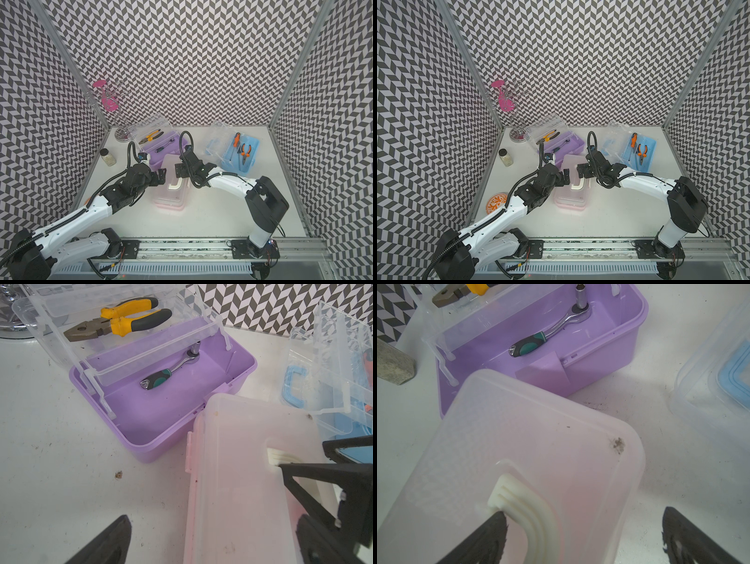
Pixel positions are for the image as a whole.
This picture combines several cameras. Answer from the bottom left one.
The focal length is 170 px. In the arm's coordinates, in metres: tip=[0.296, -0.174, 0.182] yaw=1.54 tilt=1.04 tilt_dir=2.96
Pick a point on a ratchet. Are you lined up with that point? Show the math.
Ratchet: at (169, 372)
Going straight down, the gripper lands at: (171, 524)
Error right in the picture ≈ -0.027 m
Error up in the picture ≈ 0.253 m
Picture right, in the arm's axes = (cos(yaw), sin(yaw)) = (cos(1.54), sin(1.54)) = (0.031, 1.000)
Picture up, in the arm's axes = (-sin(yaw), cos(yaw)) = (-1.000, 0.031)
Move = error right · picture right + error up · picture up = -0.027 · (0.031, 1.000) + 0.253 · (-1.000, 0.031) = (-0.254, -0.019) m
Goal = tip + move = (0.296, -0.174) + (-0.254, -0.019) = (0.042, -0.193) m
Length of the move = √((-0.254)² + (-0.019)²) = 0.255 m
Lined up (within 0.02 m)? 0.255 ≥ 0.02, so no
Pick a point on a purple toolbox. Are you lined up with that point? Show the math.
Purple toolbox: at (160, 419)
Going straight down, the gripper lands at: (171, 524)
Error right in the picture ≈ -0.034 m
Error up in the picture ≈ 0.155 m
Picture right, in the arm's axes = (cos(yaw), sin(yaw)) = (cos(1.54), sin(1.54)) = (0.031, 1.000)
Picture up, in the arm's axes = (-sin(yaw), cos(yaw)) = (-1.000, 0.031)
Move = error right · picture right + error up · picture up = -0.034 · (0.031, 1.000) + 0.155 · (-1.000, 0.031) = (-0.156, -0.029) m
Goal = tip + move = (0.296, -0.174) + (-0.156, -0.029) = (0.140, -0.203) m
Length of the move = √((-0.156)² + (-0.029)²) = 0.159 m
Lined up (within 0.02 m)? 0.159 ≥ 0.02, so no
